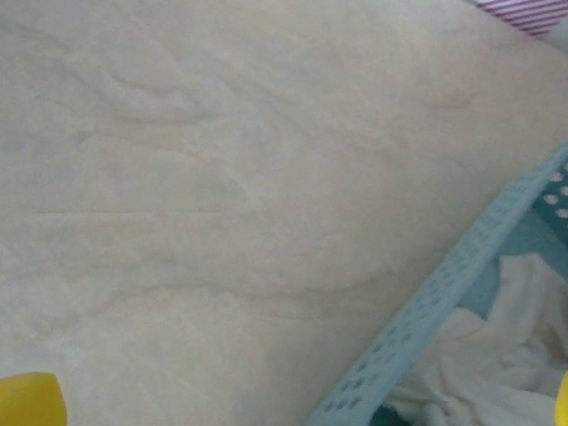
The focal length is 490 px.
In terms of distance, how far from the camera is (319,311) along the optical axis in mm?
300

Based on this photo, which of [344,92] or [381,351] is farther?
[344,92]

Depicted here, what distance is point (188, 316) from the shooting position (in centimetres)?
27.1

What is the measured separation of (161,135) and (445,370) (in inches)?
8.50

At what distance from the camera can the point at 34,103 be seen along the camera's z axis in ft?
0.934

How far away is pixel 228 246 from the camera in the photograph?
295mm

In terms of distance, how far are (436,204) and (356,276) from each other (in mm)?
96

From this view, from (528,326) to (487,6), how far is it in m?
0.328

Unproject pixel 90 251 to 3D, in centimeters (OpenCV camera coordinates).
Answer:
(-10.3, 2.0, 26.6)

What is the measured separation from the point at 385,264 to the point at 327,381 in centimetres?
8.8

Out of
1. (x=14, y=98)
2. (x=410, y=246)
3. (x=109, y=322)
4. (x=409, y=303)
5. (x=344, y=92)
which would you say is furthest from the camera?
(x=344, y=92)

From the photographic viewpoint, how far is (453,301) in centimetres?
23.7

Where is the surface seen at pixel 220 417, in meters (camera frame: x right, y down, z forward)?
(-0.033, 0.107, 0.258)

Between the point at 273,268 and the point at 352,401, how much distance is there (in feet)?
0.325

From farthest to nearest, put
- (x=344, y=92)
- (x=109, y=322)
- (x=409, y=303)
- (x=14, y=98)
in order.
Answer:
(x=344, y=92) > (x=409, y=303) > (x=14, y=98) > (x=109, y=322)

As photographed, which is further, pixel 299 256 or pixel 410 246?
pixel 410 246

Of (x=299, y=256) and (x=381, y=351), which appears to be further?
(x=299, y=256)

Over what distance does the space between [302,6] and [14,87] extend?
0.221m

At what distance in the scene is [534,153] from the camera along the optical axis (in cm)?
43.2

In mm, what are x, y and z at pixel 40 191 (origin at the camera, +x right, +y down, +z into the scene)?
(-130, -12, 268)

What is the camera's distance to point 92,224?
27.1cm

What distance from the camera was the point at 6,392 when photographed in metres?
0.082

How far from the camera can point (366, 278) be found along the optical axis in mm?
320
